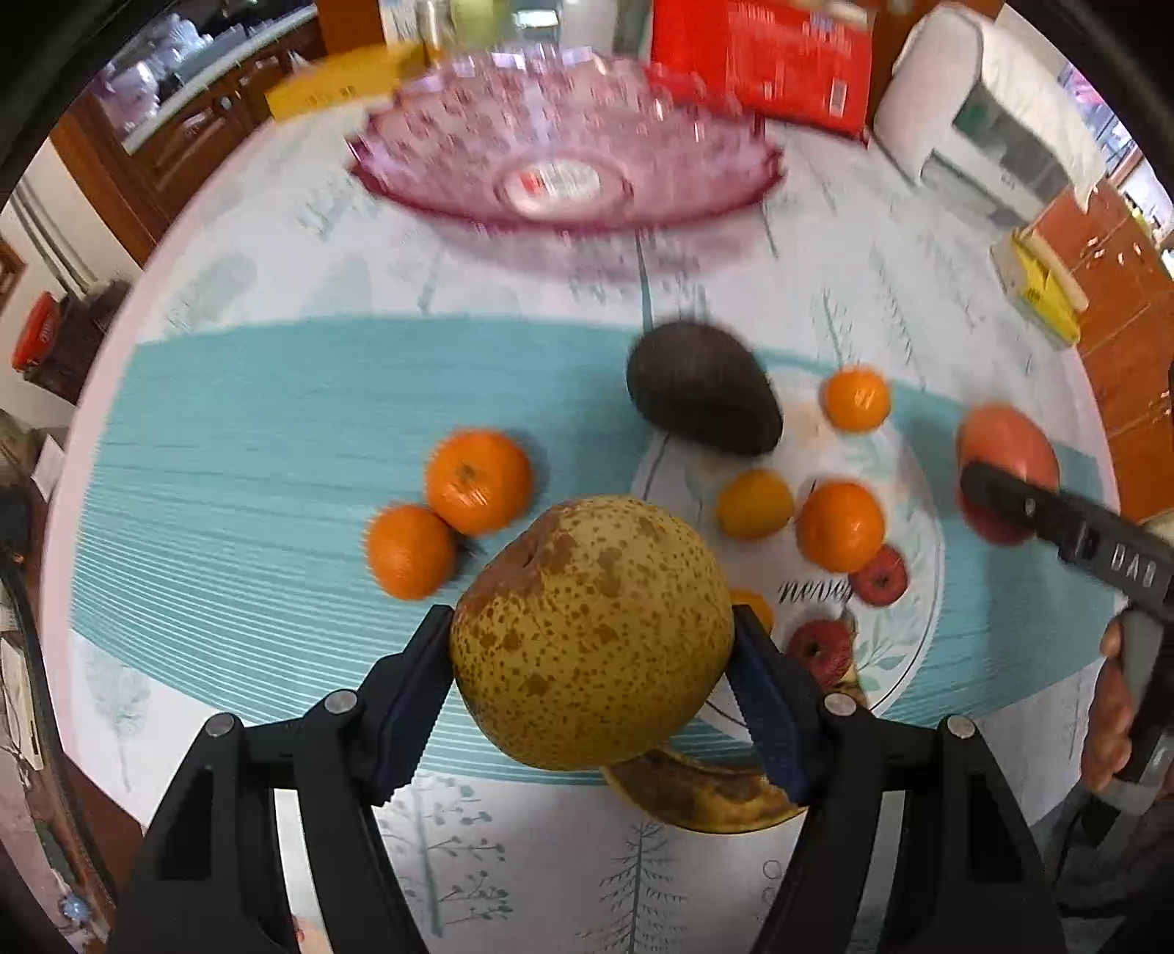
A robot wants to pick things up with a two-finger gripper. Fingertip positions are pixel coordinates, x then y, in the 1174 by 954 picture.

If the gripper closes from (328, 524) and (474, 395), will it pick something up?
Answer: No

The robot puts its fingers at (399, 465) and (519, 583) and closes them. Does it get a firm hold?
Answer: Yes

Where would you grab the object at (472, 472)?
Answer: [[412, 473], [500, 570]]

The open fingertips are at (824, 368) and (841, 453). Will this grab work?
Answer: Yes

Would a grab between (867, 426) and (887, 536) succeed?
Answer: No

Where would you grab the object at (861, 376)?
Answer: [[813, 368], [875, 454]]

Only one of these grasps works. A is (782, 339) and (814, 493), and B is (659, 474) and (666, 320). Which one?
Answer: B

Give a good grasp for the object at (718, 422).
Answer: [[635, 327], [738, 483]]

